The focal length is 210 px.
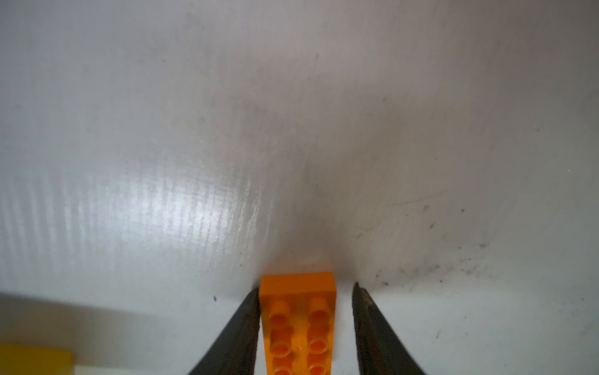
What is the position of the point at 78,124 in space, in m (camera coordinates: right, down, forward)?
(-0.070, -0.017, 0.065)

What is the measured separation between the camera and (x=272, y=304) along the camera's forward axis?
0.08 m

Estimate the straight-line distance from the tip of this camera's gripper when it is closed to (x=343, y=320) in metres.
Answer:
0.03

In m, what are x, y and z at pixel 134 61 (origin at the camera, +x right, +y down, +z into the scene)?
(-0.050, -0.034, 0.062)

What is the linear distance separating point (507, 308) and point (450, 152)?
0.11m

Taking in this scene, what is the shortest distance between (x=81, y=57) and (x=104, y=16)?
13mm

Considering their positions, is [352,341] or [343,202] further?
[352,341]

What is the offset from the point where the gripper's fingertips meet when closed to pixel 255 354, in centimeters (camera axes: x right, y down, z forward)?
(-1.9, 1.1, -1.3)

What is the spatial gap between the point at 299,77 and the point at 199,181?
49 mm

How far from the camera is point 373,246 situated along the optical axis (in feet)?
0.32

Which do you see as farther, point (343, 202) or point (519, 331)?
point (519, 331)

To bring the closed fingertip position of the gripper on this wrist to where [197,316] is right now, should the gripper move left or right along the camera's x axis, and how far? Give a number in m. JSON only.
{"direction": "left", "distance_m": 0.050}

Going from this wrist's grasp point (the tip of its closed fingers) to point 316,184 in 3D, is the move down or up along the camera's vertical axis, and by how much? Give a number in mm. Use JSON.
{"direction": "up", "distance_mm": 51}

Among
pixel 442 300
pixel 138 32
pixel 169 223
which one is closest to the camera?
pixel 138 32

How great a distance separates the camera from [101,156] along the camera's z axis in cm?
6.9

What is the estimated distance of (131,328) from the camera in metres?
0.10

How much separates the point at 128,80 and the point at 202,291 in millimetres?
80

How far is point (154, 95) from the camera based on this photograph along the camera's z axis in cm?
6.6

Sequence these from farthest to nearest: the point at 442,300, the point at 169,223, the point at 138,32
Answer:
the point at 442,300, the point at 169,223, the point at 138,32

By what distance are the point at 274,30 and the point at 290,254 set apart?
7.8 cm

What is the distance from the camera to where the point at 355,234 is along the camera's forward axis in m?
0.09

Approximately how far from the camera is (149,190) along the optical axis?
0.08 metres

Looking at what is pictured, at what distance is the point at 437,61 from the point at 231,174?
8.2 cm

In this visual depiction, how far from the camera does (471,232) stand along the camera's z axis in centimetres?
10.1

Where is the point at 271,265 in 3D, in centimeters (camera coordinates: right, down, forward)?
(-1.4, 3.4, 9.4)

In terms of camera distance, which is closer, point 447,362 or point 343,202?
point 343,202

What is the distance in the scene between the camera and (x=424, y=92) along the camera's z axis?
0.08 m
